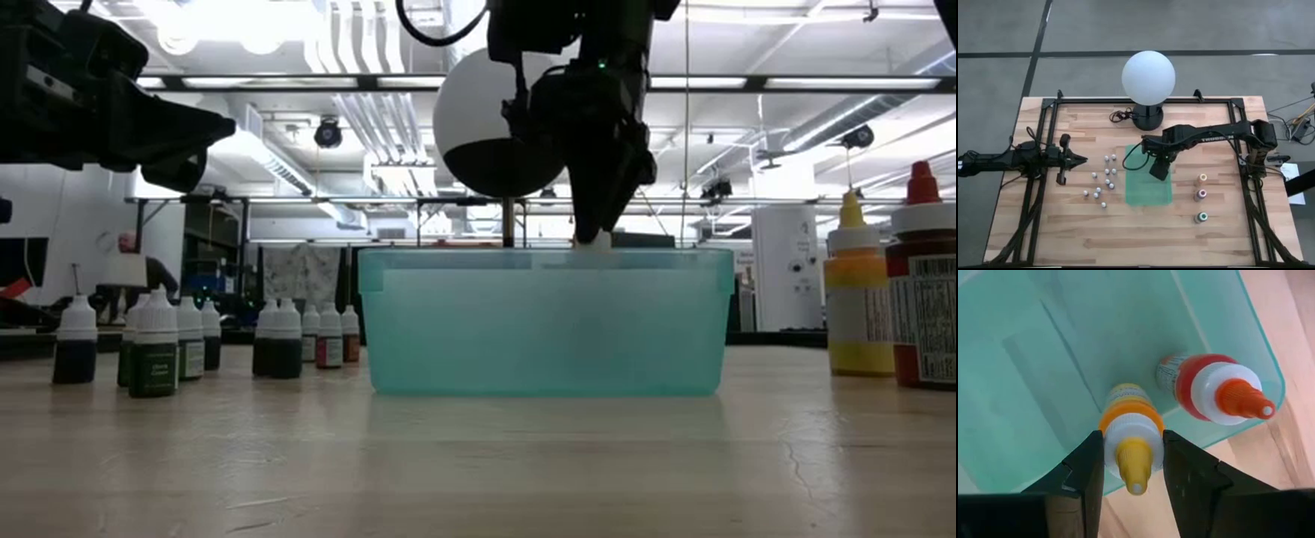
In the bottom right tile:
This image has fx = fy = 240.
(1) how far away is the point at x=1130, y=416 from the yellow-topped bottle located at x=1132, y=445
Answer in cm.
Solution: 1.6 cm
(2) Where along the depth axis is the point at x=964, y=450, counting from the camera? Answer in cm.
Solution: 20.0 cm
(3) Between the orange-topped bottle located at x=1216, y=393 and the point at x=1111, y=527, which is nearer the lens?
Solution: the orange-topped bottle located at x=1216, y=393
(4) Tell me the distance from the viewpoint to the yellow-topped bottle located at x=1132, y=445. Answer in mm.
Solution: 96 mm
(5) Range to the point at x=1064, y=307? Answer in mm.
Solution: 183 mm
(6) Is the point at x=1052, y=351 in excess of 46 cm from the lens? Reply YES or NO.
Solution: NO
